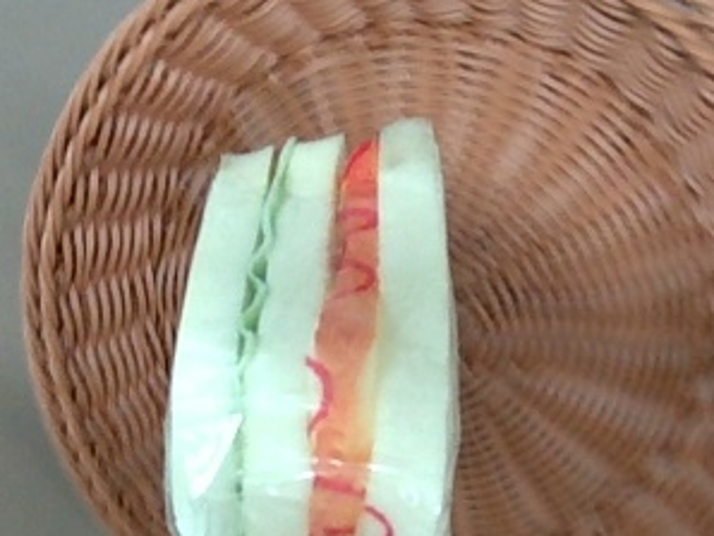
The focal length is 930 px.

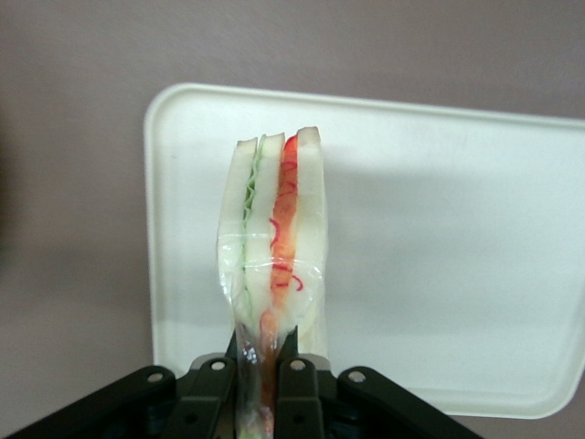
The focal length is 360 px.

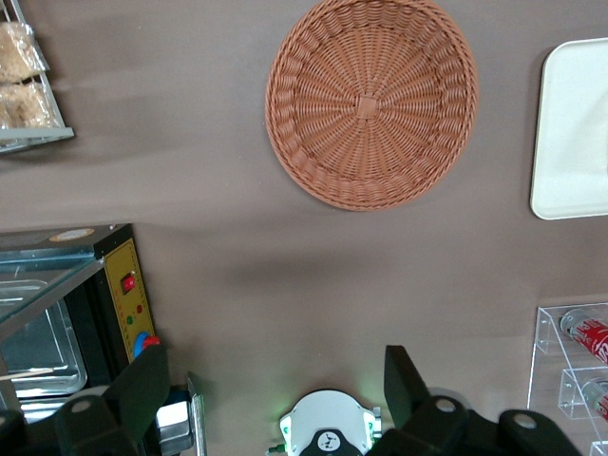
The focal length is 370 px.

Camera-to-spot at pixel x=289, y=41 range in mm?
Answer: 482 mm
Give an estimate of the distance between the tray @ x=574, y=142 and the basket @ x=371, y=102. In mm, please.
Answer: 327 mm
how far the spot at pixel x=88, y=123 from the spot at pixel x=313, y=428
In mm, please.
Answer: 622 mm
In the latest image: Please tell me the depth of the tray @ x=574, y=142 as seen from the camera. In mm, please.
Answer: 573 mm
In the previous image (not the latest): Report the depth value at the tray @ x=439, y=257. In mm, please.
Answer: 290 mm
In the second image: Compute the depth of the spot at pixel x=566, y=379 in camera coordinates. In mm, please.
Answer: 328 mm
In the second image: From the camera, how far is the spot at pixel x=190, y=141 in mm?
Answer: 261 mm
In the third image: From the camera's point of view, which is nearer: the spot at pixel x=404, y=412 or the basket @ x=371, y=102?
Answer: the spot at pixel x=404, y=412
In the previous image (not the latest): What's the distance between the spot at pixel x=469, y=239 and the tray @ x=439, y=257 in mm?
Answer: 28 mm
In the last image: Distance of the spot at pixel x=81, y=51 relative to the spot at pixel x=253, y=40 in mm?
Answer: 255 mm
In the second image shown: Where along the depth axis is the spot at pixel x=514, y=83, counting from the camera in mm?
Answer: 252 mm
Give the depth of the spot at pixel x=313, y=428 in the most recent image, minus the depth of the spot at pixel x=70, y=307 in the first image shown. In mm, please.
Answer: 280 mm
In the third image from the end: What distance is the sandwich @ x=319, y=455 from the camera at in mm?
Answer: 139 mm
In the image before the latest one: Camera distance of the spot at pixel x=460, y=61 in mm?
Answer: 247 mm
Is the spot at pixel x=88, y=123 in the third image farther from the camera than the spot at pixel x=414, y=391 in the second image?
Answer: yes
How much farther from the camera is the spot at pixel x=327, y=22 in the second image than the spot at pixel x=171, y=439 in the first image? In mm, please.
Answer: 95 mm
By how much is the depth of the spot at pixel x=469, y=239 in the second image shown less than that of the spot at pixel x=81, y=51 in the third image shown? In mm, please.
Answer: 254 mm
